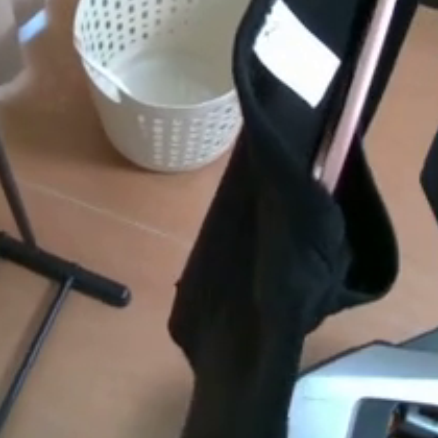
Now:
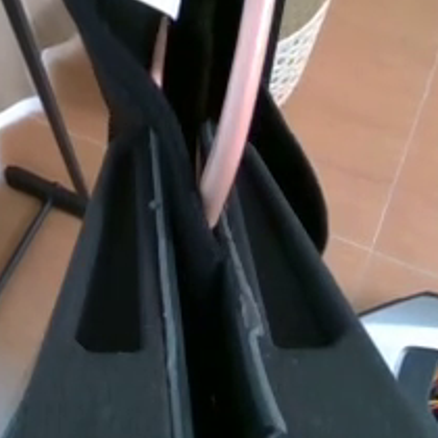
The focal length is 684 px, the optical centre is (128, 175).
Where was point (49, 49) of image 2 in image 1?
out of view
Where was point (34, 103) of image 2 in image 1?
out of view
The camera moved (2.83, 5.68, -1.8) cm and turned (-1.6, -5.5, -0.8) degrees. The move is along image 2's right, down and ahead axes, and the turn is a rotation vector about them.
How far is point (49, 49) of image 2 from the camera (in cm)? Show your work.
Same point in image 1: out of view, so can't triangulate
Estimated depth ≈ 159.2 cm
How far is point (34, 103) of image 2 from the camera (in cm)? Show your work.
Same point in image 1: out of view, so can't triangulate
Estimated depth ≈ 156.9 cm
